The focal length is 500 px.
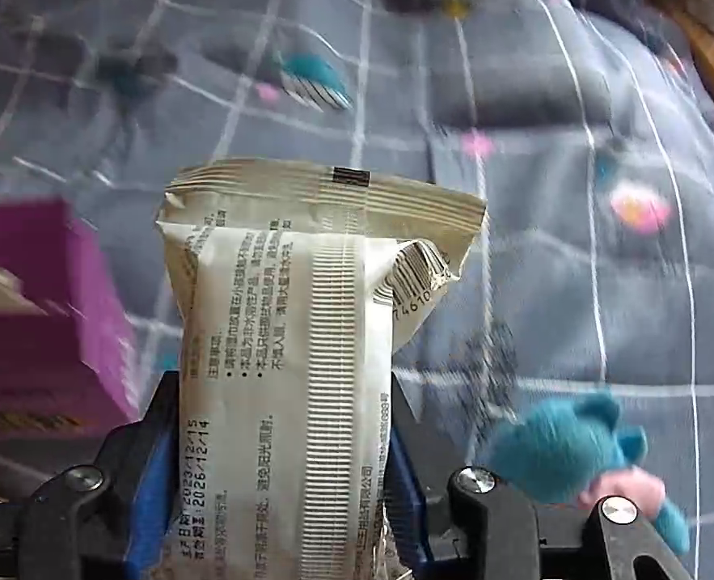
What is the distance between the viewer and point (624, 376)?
1.084ft

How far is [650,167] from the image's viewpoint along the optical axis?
40.0cm

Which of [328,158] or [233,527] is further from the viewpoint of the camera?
[328,158]

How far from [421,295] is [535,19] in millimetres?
484

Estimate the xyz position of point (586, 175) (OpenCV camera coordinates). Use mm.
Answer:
(198, -91, 382)

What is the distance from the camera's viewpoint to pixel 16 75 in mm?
324

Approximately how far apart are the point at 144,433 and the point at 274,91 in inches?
14.65

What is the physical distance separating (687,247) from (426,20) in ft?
1.180

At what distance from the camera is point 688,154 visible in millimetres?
430

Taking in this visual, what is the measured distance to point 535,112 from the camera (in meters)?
0.414

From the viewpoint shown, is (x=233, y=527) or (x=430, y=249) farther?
(x=430, y=249)

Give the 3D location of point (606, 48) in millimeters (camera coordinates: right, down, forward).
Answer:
(300, -265, 475)

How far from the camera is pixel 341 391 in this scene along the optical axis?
9.4 cm

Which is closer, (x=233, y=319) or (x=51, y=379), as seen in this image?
(x=233, y=319)

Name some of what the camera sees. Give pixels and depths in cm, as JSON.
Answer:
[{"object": "white snack packet", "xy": [306, 383], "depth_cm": 9.4}, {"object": "grey checked quilt", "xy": [443, 92], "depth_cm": 44.1}, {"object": "teal plush toy", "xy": [564, 448], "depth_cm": 23.2}]

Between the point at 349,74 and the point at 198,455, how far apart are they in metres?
0.424

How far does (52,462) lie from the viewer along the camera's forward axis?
22.0 centimetres

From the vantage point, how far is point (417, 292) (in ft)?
0.387
